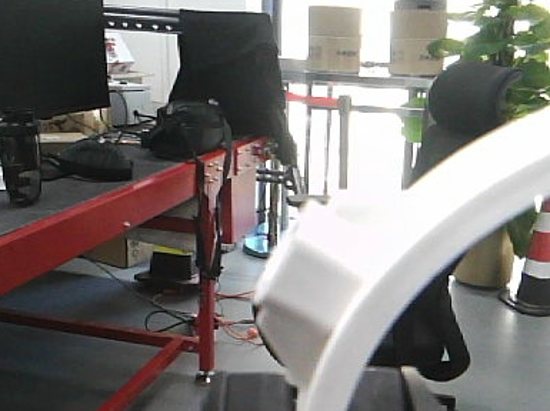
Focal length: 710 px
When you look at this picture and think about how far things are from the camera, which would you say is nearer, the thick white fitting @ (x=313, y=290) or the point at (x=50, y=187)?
The thick white fitting @ (x=313, y=290).
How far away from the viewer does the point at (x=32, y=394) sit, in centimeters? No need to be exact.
226 cm.
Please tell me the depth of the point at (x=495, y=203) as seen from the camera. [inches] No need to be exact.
3 in.
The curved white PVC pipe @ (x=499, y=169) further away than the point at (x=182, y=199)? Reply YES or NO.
NO.
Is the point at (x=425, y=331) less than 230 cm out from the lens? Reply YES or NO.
YES.
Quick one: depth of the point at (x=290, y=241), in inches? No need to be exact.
4 in.
